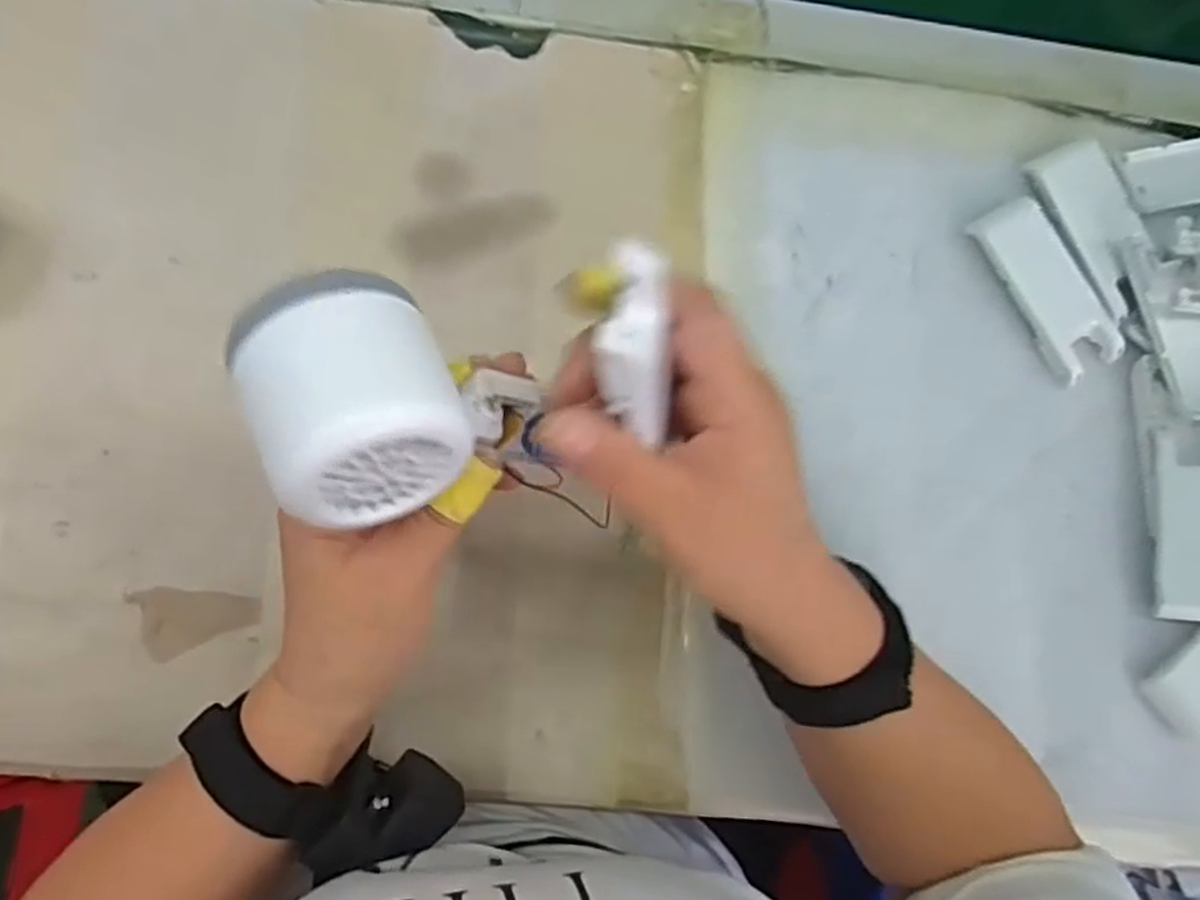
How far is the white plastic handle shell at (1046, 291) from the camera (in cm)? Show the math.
Edge pixels: (1011, 201), (1106, 362)
True size ≈ 10.2 cm
Size in pixels = √((1106 - 1011)² + (362 - 201)²) = 187 px
Focal length ≈ 840 px
Depth = focal length × true size / size in pixels = 840 × 10.2 / 187 = 45.8 cm
